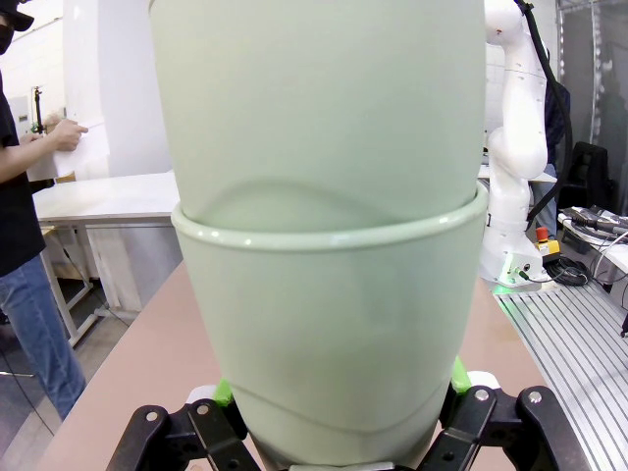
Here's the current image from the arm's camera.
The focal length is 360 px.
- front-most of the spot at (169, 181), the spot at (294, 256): spot at (294, 256)
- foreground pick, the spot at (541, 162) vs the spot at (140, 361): spot at (140, 361)
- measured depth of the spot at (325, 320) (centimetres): 6.6
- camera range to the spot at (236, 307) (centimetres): 7.0
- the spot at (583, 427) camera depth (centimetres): 41.6
